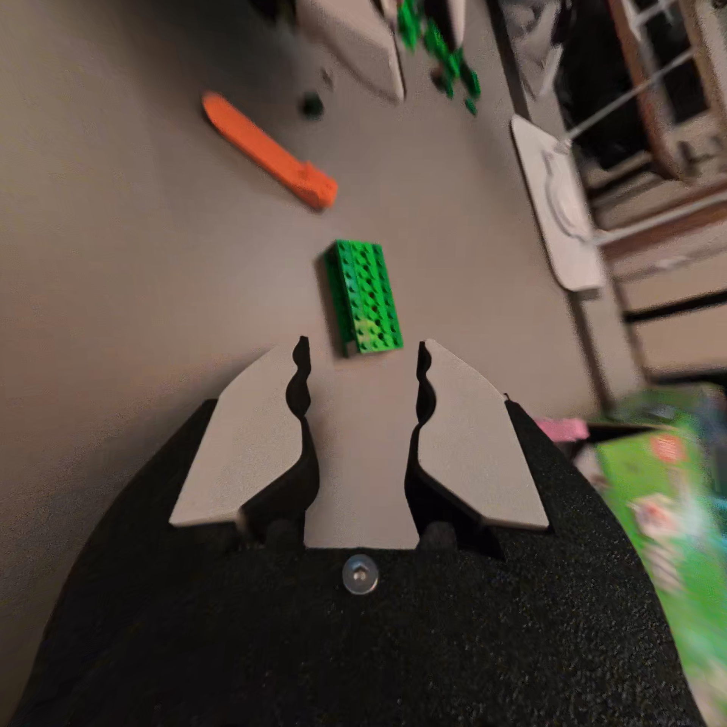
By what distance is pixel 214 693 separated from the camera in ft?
0.125

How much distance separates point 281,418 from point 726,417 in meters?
4.017

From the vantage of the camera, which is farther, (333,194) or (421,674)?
(333,194)

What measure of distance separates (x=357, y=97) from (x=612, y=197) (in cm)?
367.8

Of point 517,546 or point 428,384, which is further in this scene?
point 428,384

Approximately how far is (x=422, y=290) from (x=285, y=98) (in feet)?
0.477

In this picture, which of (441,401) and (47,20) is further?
(47,20)

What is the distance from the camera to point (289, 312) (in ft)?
0.531

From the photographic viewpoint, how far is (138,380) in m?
0.119

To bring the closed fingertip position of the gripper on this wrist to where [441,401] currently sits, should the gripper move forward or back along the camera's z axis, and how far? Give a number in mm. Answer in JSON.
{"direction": "back", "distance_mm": 52}

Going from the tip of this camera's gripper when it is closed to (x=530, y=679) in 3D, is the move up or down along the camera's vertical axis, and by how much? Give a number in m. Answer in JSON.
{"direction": "down", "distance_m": 0.051}

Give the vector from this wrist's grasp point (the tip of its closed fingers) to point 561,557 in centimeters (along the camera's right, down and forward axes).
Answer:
(3.6, 4.5, -8.8)

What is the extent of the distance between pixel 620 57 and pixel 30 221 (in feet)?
6.682

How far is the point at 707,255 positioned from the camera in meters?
2.575

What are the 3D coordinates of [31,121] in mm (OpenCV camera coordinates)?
(-124, -90, 114)

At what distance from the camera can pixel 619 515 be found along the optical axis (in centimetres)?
24.8

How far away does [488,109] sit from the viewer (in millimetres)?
348

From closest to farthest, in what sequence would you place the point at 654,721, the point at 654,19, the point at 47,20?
the point at 654,721, the point at 47,20, the point at 654,19

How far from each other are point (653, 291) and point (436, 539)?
13.113 feet

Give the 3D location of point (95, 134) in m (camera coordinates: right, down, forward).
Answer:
(-0.110, -0.094, 0.125)

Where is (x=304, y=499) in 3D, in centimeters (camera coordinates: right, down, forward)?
(-1.4, 3.3, 7.3)

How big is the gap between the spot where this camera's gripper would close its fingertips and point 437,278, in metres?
0.126

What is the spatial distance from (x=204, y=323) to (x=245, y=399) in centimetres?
6.5

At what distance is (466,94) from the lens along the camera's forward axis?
1.058 feet

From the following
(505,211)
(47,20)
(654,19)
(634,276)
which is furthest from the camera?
(634,276)

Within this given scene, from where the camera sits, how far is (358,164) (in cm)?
21.1

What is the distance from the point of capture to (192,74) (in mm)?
153
